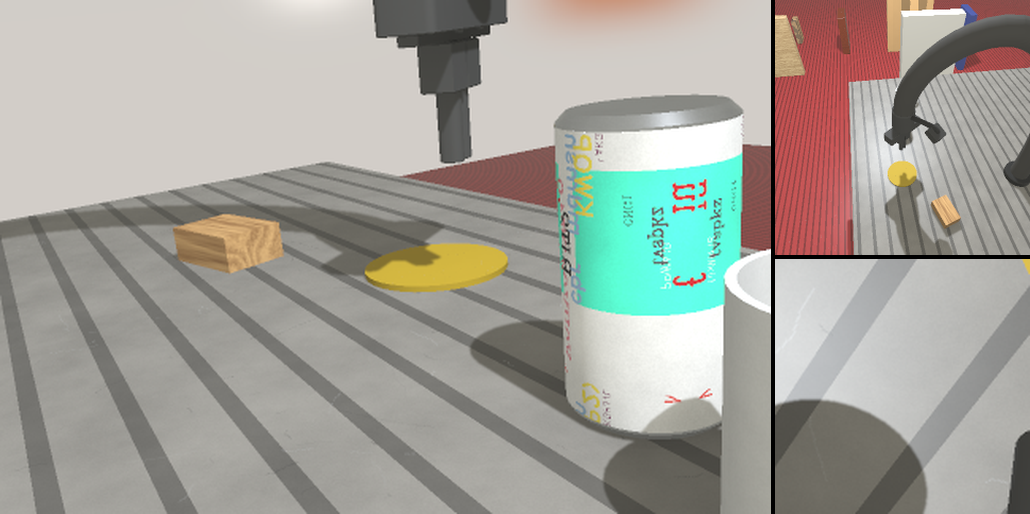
(1) How far does pixel x=921, y=343 lie from the point of view of this shot?
A: 4.8 inches
B: 21.9 inches
C: 10.2 inches
Solution: C: 10.2 inches
(2) quick q: pixel x=822, y=283 under 20 inches from the cam?
A: Yes
B: No
Solution: A: Yes
(3) What distance is pixel x=894, y=402 from the camera at?
A: 10.7 inches
B: 18.5 inches
Solution: A: 10.7 inches
(4) Pixel x=806, y=448 is how far from the camera?
A: 11.3 inches
B: 23.4 inches
C: 5.5 inches
Solution: A: 11.3 inches
(5) Estimate the distance that separates pixel x=837, y=408 and pixel x=806, y=448.
Solution: 0.8 inches
